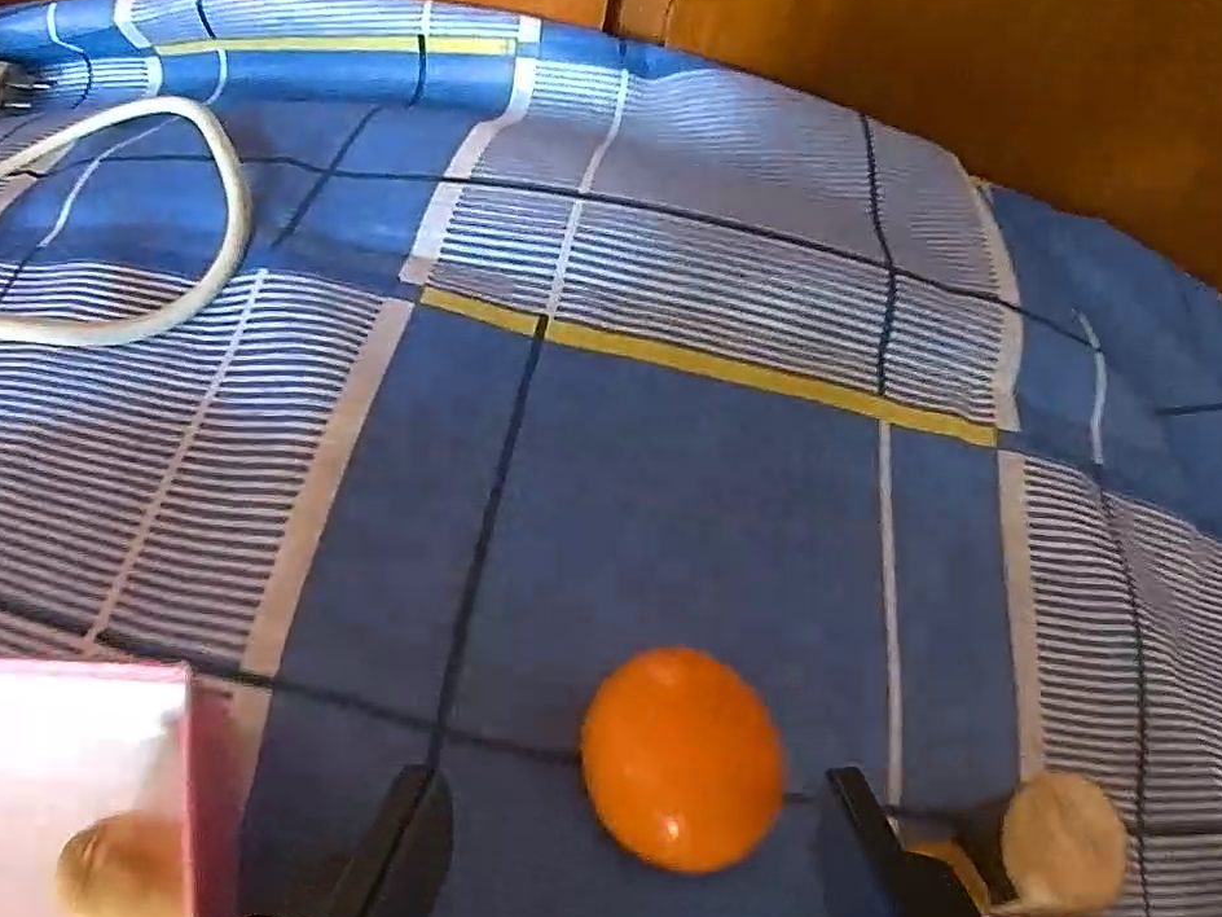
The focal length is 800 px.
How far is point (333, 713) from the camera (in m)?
0.141
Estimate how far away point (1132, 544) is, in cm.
20.5
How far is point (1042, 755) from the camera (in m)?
0.171
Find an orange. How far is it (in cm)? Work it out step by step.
Pixel: (676, 742)
Endpoints: (603, 683), (760, 840)
Size in the image = sqrt((760 - 603)^2 + (840 - 683)^2) = 222 px
Physical size: about 3.9 cm
Distance = focal length * physical size / size in the image = 800 * 3.9 / 222 = 14.1 cm
